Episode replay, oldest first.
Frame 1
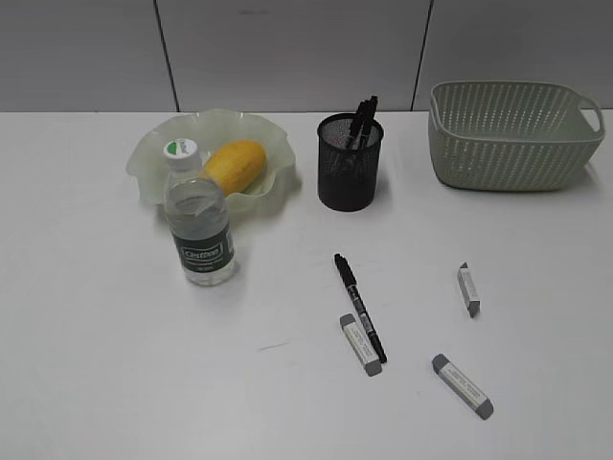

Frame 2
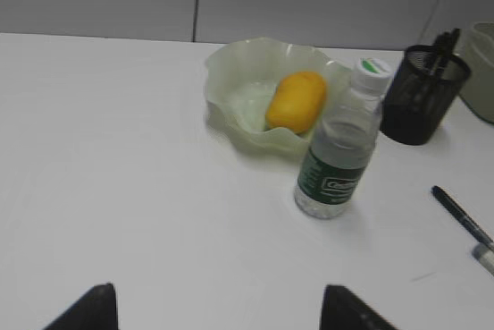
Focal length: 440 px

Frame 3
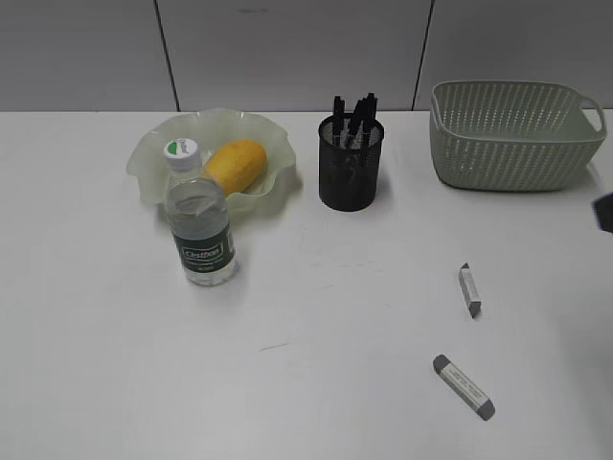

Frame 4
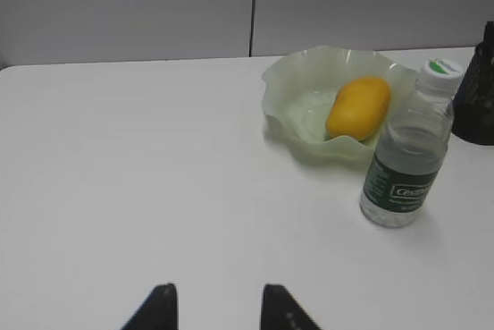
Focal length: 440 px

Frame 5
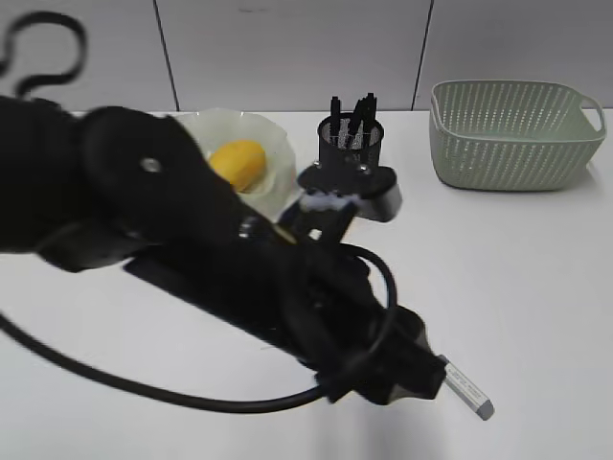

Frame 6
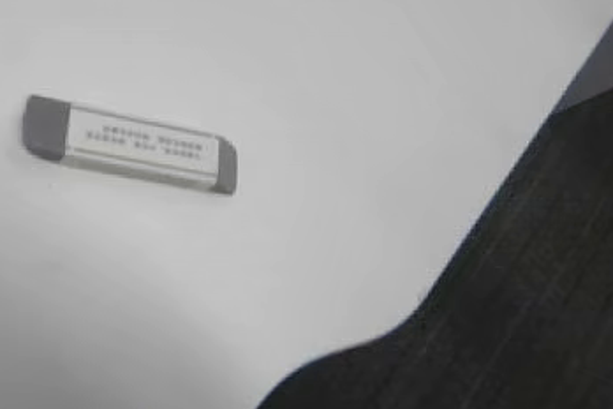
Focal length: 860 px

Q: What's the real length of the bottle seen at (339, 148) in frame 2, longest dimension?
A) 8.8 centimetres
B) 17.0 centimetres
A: B)
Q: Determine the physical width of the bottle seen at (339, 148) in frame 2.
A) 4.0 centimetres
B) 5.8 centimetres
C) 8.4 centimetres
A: B)
